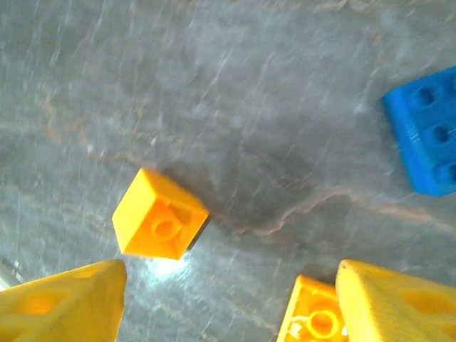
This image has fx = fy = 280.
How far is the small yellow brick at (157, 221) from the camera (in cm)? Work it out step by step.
Actual size ~ 3.9 cm
Endpoints: (137, 255), (179, 186)
Size in pixels = sqrt((179 - 137)**2 + (255 - 186)**2) = 81 px
Depth = focal length * actual size / size in pixels = 280 * 3.9 / 81 = 13.5 cm
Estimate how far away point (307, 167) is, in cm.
13.9
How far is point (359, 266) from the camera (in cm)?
8.3
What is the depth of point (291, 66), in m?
0.140
